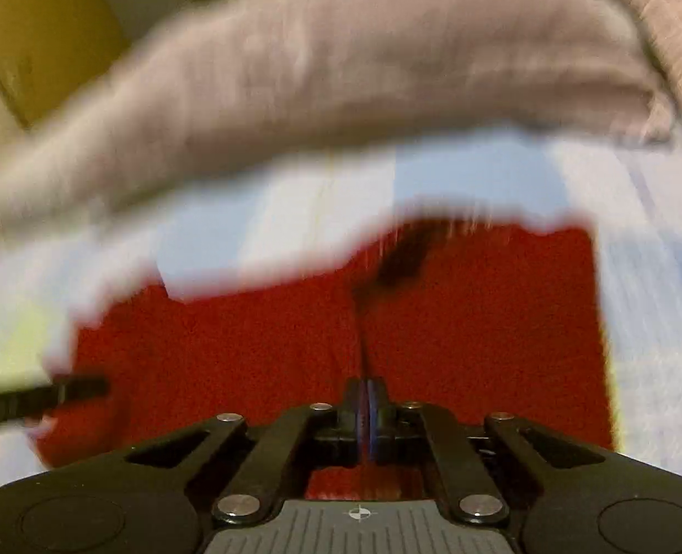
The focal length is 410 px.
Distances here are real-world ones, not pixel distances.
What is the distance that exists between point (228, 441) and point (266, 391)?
135 millimetres

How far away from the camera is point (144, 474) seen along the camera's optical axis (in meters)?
0.060

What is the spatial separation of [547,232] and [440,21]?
0.674ft

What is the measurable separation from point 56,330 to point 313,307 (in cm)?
34.2

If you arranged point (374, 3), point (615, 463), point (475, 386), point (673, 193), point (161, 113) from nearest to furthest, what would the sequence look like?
point (615, 463)
point (475, 386)
point (673, 193)
point (374, 3)
point (161, 113)

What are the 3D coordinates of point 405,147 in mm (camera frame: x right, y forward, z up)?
(57, 350, 116)

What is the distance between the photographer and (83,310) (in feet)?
1.238

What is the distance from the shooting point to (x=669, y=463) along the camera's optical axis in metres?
0.129

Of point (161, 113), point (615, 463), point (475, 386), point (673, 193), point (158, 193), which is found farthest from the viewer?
point (158, 193)

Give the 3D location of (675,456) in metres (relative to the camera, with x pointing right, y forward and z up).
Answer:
(0.156, 0.129, -0.083)

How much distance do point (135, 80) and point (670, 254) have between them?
54.8 centimetres

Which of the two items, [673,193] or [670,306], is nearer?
[670,306]

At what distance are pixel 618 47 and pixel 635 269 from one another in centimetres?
21.0

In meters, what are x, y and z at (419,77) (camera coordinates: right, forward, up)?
(0.066, 0.319, 0.173)

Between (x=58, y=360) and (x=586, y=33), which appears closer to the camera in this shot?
(x=586, y=33)

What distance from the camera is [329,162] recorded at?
375mm

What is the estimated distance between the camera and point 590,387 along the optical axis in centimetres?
16.3

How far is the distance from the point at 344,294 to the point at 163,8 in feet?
9.356

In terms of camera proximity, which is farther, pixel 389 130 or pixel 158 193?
pixel 158 193

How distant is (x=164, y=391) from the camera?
0.228m

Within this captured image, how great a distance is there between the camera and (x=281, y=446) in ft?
0.250

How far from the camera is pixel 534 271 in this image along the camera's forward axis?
8.07 inches

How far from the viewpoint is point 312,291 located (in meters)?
0.247
